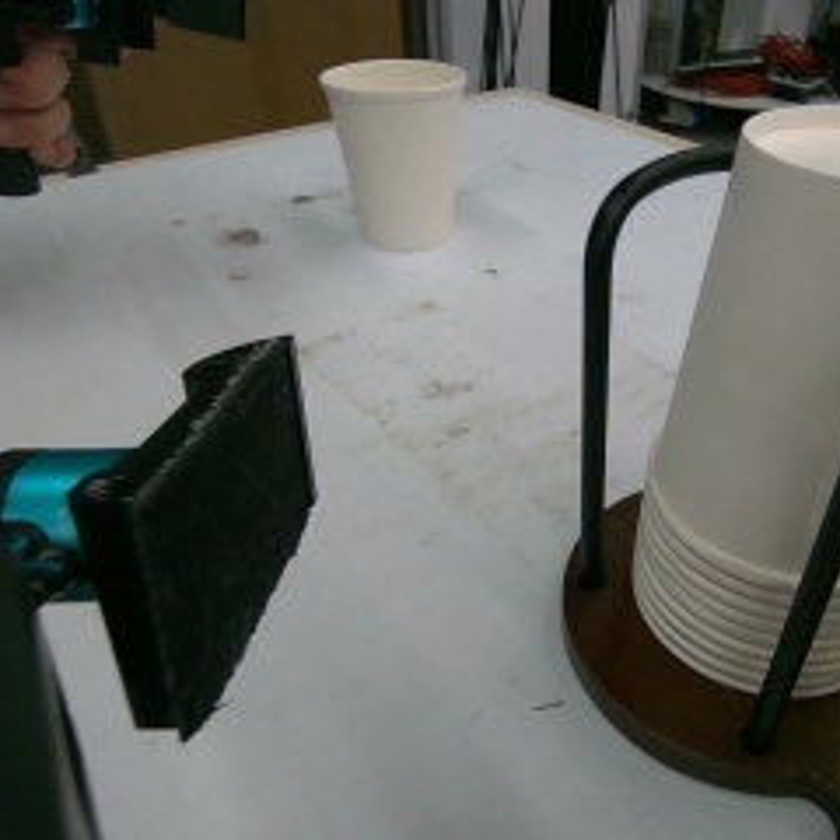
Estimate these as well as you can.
required jaw opening for the cup near column 393, row 96: 6 centimetres
camera range to the cup near column 393, row 96: 39 centimetres
the cup near column 393, row 96 length: 11 centimetres
